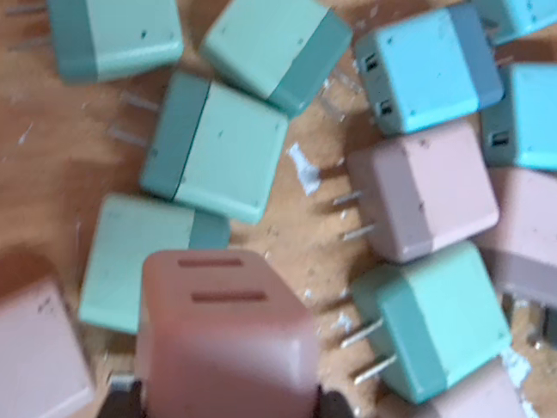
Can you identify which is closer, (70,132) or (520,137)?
(70,132)

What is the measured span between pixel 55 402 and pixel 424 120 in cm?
15.6

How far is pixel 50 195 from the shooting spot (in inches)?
7.38

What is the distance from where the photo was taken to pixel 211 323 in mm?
86

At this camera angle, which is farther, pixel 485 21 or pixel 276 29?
pixel 485 21

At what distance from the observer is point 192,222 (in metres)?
0.20

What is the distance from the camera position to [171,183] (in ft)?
0.60

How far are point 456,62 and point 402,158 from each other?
0.04 metres

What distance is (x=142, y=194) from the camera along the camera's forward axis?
197 mm

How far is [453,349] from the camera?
232 mm

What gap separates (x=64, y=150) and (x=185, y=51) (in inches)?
2.08

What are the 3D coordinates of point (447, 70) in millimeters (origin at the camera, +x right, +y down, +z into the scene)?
(63, -50, 221)

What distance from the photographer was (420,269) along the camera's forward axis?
227 mm

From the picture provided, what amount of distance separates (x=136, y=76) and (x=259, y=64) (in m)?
0.04

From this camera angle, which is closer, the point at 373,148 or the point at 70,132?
the point at 70,132

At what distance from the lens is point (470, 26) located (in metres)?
0.22

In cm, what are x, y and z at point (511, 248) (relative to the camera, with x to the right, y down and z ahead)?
(8.8, 1.2, 24.0)

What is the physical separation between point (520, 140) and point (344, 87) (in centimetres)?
7.1

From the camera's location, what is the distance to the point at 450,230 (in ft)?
0.76

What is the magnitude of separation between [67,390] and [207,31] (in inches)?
4.74

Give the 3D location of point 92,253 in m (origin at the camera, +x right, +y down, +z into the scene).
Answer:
(-0.061, 0.013, 0.188)
